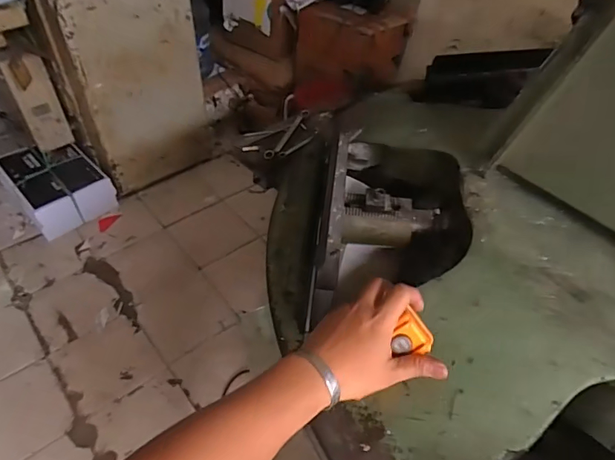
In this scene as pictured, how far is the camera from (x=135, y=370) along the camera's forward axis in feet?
4.757

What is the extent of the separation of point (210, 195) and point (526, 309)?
152.0 centimetres

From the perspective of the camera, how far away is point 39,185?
5.492 feet

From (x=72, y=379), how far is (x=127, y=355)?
167mm

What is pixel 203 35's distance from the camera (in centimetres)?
192.3

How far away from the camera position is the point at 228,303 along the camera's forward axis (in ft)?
5.296

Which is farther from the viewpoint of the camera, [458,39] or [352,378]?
[458,39]

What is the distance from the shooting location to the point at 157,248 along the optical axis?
5.735 ft

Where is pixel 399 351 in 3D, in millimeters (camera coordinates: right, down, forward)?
(96, 127, 482)

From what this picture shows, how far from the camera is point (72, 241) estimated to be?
1.705 metres

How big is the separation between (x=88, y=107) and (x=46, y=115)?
8.46 inches

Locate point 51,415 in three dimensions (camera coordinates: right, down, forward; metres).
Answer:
(-0.746, 0.540, 1.343)

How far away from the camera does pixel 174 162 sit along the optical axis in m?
1.884

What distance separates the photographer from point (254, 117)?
6.676 ft

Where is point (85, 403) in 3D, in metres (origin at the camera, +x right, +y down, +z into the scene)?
(-0.656, 0.515, 1.364)

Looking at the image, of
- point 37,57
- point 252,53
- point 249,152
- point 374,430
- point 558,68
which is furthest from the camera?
point 252,53

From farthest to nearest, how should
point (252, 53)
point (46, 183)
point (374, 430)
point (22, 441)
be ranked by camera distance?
1. point (252, 53)
2. point (46, 183)
3. point (22, 441)
4. point (374, 430)

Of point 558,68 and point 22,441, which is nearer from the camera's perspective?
point 558,68

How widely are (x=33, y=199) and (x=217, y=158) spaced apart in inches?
29.98

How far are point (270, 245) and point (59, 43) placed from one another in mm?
1196

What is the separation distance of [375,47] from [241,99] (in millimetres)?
655

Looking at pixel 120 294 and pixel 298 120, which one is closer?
pixel 298 120

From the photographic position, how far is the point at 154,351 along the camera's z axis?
1.495m
